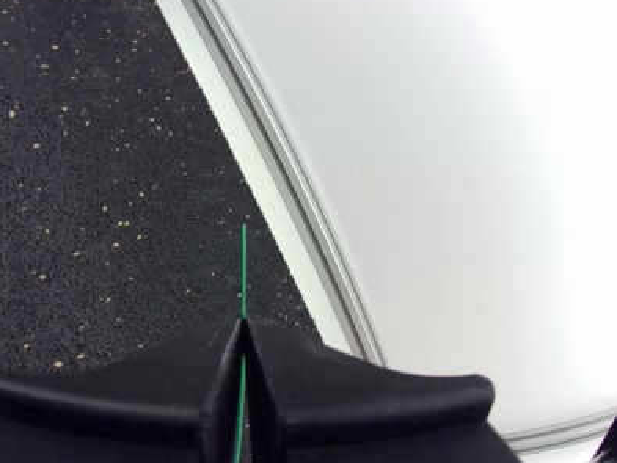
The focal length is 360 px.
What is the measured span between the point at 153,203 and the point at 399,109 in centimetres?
34.4

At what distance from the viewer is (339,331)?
1.886 feet

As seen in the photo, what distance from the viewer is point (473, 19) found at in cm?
37.4

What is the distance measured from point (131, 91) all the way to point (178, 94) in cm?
6.8

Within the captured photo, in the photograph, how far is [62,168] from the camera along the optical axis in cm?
23.3

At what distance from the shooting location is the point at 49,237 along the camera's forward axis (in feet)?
0.698

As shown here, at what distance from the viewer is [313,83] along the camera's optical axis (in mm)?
492

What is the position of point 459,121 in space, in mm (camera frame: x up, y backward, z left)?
(145, -440, -209)

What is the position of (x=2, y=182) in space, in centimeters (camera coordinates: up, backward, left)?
(3.6, -18.5, 21.7)

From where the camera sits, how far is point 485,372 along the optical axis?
563mm

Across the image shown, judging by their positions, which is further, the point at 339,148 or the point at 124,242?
the point at 339,148

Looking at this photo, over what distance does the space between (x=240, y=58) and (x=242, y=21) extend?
0.078 meters

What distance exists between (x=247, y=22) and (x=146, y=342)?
47.6 cm

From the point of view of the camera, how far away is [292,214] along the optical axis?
0.533m

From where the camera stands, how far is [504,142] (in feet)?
1.393

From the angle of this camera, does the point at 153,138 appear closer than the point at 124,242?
No

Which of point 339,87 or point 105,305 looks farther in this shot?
point 339,87

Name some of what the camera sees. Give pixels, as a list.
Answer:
- thin green cable tie [244, 275]
